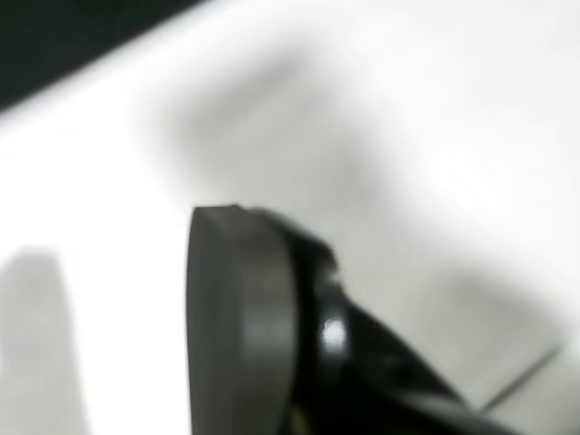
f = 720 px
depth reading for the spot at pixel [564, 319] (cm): 26
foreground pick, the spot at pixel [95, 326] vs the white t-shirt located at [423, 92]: spot at pixel [95, 326]
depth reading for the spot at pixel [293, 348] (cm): 8
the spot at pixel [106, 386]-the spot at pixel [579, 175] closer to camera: spot at pixel [106, 386]
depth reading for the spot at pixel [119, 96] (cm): 23
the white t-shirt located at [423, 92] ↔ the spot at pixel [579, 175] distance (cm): 6
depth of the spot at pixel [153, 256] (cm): 22
